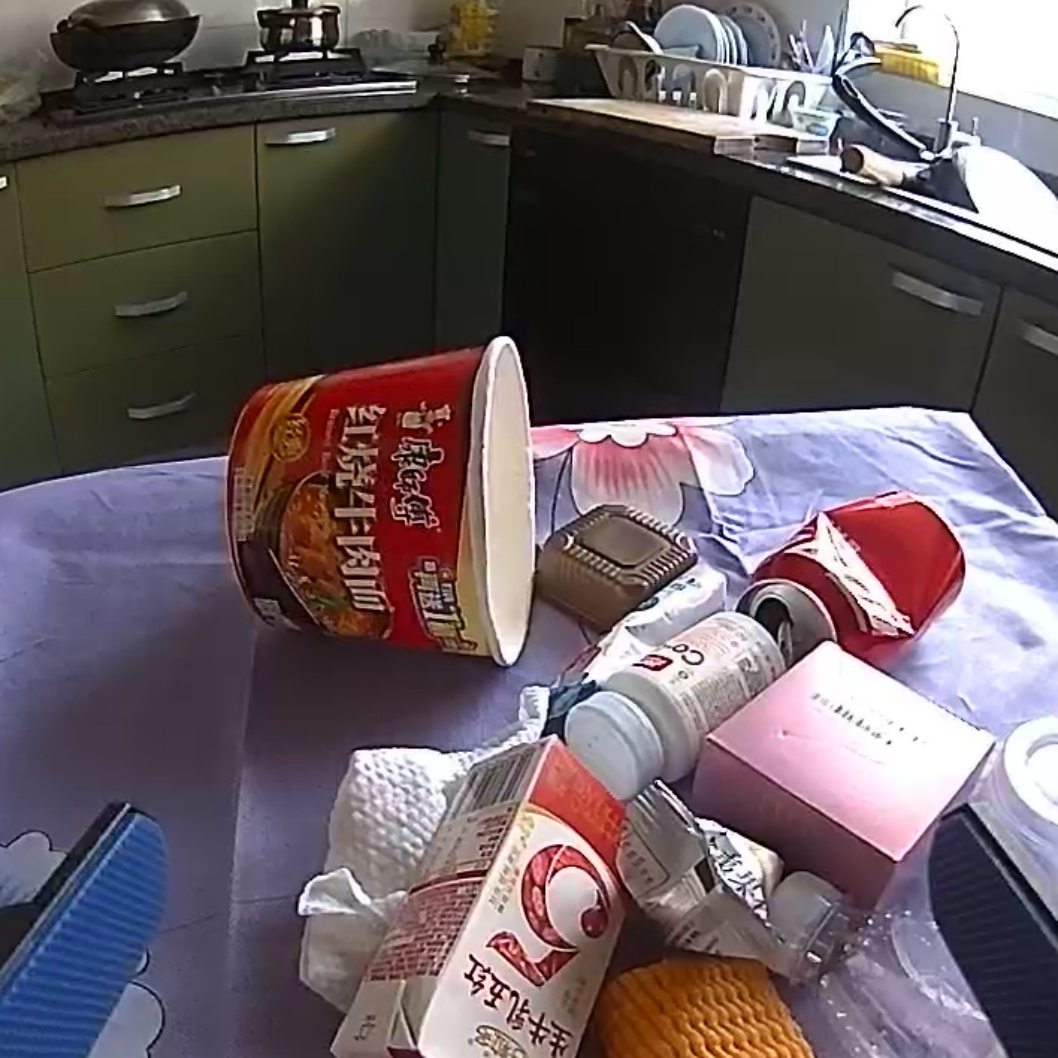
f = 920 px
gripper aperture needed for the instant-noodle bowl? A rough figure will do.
The instant-noodle bowl is approximately 4 inches in width.
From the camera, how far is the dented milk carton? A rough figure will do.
The distance from the camera to the dented milk carton is 9 inches.
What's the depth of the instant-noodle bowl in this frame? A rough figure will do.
From the lens, the instant-noodle bowl is about 13 inches away.
